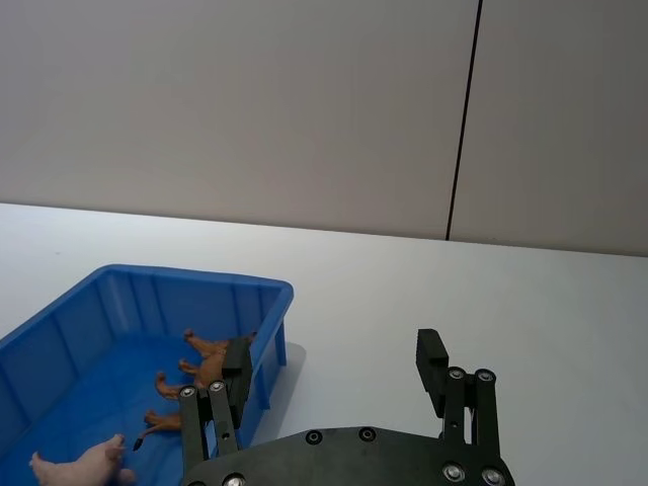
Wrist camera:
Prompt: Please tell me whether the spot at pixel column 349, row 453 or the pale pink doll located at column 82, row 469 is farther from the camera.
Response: the pale pink doll located at column 82, row 469

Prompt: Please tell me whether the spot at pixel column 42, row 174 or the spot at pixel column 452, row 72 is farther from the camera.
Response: the spot at pixel column 42, row 174

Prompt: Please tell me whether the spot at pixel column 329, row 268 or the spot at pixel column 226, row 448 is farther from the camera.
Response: the spot at pixel column 329, row 268

